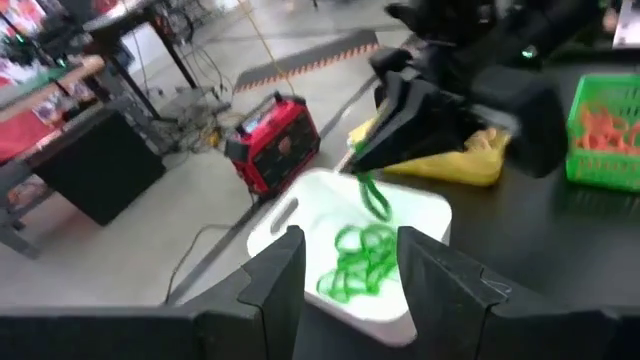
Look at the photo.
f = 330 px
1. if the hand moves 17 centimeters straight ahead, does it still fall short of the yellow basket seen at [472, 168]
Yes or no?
yes
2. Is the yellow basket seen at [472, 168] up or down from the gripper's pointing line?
down
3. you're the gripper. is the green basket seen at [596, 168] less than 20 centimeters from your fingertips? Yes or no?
no
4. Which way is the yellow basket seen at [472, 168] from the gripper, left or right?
right
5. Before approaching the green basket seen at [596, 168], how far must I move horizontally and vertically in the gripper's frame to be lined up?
right: 28.8 centimeters, down: 4.9 centimeters
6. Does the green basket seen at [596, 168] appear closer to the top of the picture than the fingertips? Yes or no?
yes
